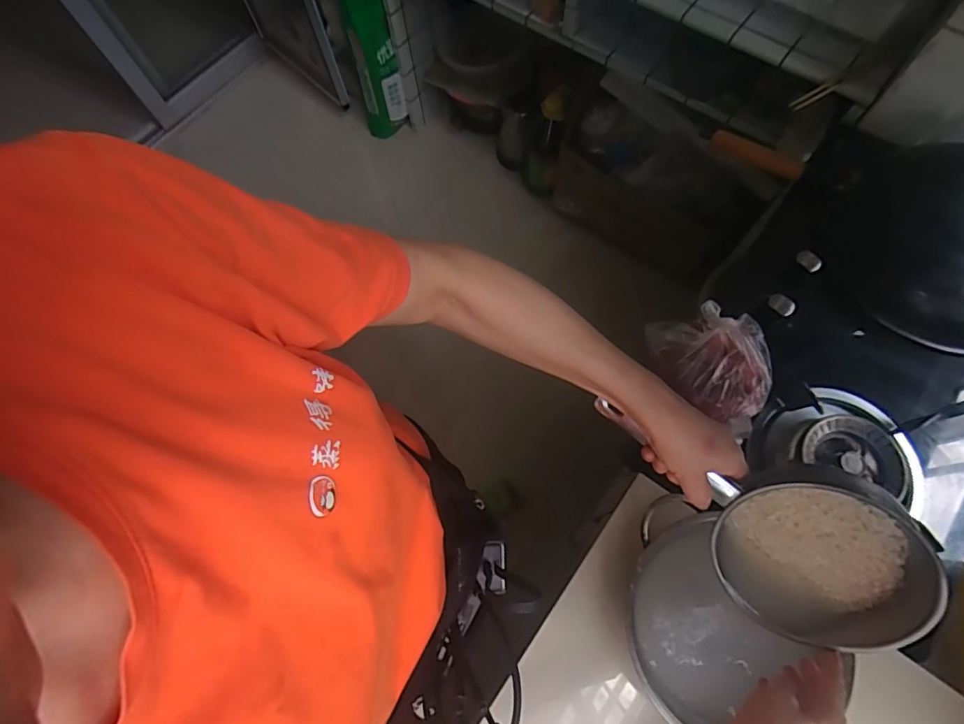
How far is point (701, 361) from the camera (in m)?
0.603
